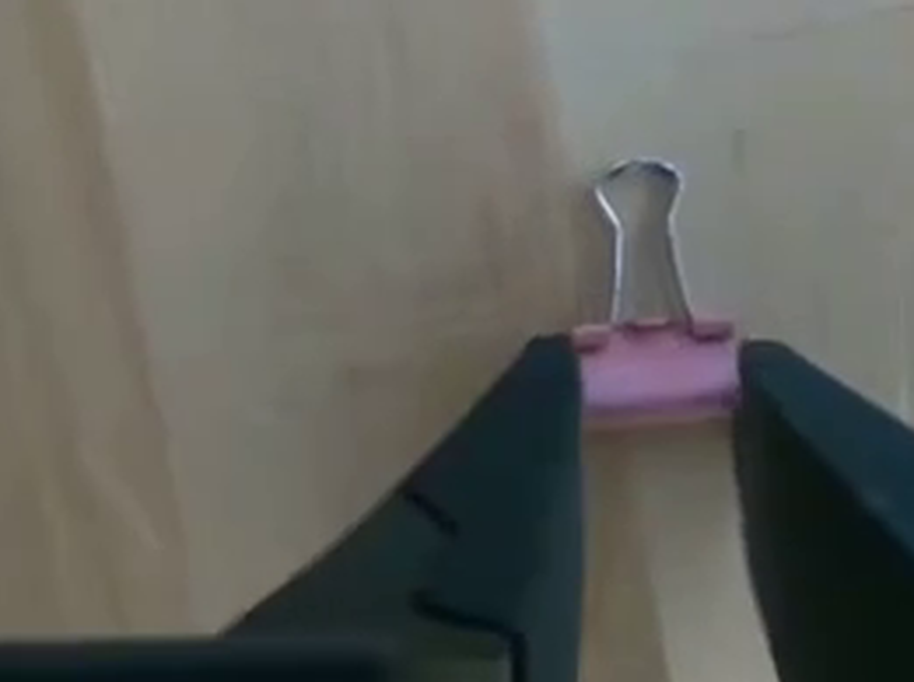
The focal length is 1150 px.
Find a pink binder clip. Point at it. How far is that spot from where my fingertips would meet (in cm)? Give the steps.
Where the fingertips would meet: pixel (685, 397), depth ≈ 10.9 cm
Pink binder clip: pixel (656, 351), depth ≈ 10.5 cm
Forward = object depth - fingertip depth = 10.5 - 10.9 = -0.4 cm
Right of the fingertips ≈ -0.3 cm
Down from the fingertips ≈ -0.5 cm
Straight-line distance = sqrt(forward^2 + right^2 + down^2) = sqrt((-0.4)^2 + (-0.3)^2 + (-0.5)^2) = 0.7 cm
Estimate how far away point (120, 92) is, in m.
0.110
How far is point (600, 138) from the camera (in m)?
0.110
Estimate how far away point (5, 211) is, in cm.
11.0
